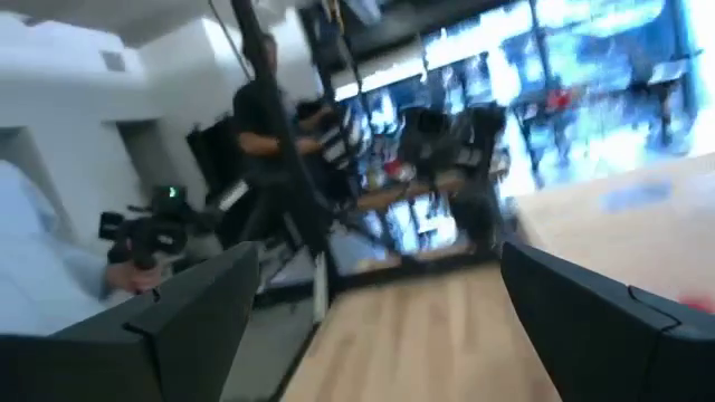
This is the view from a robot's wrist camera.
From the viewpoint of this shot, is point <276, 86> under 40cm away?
no
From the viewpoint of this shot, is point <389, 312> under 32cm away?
no
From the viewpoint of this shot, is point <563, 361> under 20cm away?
yes
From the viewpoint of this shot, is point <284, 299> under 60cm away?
no
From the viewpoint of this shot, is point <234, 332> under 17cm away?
yes
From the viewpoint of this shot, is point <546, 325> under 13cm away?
yes
